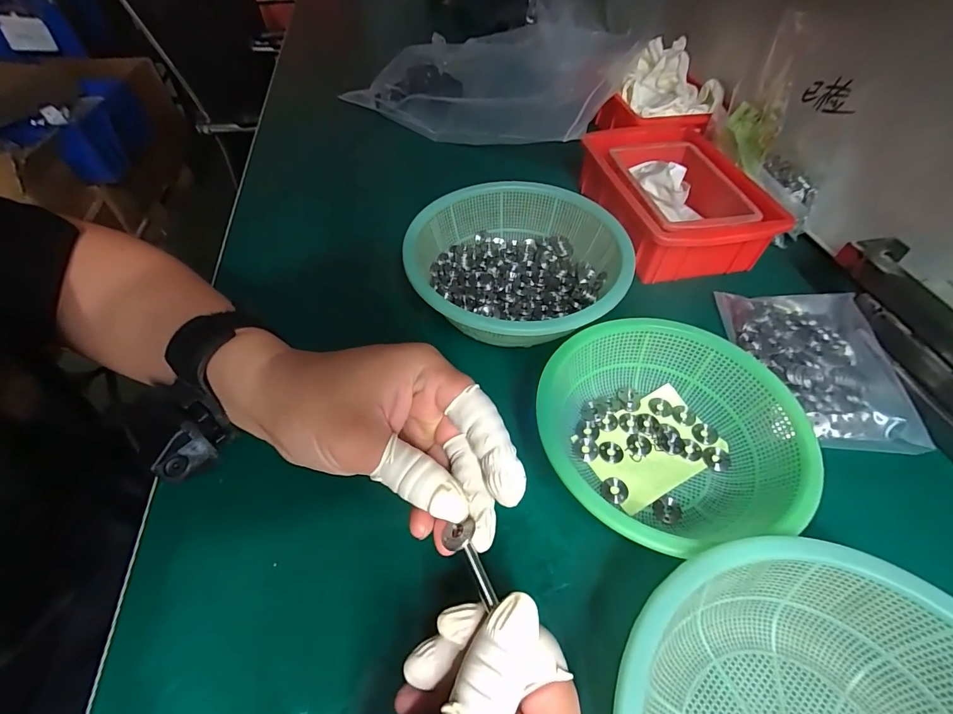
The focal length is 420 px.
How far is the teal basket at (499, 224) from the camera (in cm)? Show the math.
Edges: (402, 260), (635, 260)
Actual span ≈ 20.7 cm
Span in the image = 635 - 402 = 233 px
Distance = focal length × actual span / span in the image = 420 × 20.7 / 233 = 37.3 cm
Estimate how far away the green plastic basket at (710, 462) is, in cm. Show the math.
Edges: (539, 436), (815, 436)
Actual span ≈ 18.4 cm
Span in the image = 815 - 539 = 276 px
Distance = focal length × actual span / span in the image = 420 × 18.4 / 276 = 28.0 cm
